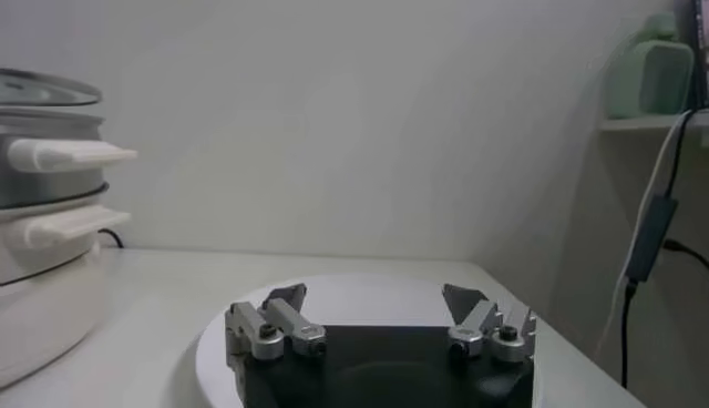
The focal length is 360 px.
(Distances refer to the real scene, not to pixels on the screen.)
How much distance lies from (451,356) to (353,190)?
0.522 m

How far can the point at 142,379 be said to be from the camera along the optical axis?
0.315m

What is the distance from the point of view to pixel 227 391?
0.287 meters

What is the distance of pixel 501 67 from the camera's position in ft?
2.087

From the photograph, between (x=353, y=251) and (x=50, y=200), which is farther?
(x=353, y=251)

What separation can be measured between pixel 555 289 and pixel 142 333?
0.719m

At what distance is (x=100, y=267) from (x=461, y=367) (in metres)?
0.411

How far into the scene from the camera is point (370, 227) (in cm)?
67.4

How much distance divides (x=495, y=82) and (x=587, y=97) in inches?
7.09

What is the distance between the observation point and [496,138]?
66.1 centimetres

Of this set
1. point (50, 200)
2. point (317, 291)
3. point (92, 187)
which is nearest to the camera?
point (50, 200)

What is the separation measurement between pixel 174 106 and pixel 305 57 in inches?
9.29

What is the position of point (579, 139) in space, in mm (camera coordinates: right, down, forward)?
(415, -124, 675)

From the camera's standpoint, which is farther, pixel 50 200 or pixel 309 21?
pixel 309 21

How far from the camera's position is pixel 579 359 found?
39.6cm

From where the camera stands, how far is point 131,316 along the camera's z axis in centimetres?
41.9

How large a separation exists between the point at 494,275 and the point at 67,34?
0.855m

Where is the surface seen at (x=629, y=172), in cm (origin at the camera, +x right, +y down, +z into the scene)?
(52.5, -6.4, 69.6)

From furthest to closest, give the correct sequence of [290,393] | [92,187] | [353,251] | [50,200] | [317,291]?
[353,251] > [317,291] > [92,187] > [50,200] > [290,393]

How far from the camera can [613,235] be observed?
718 millimetres

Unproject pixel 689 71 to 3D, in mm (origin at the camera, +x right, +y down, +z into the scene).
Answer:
(569, -230, 620)

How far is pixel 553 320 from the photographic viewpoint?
2.441ft

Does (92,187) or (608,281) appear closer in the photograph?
(92,187)
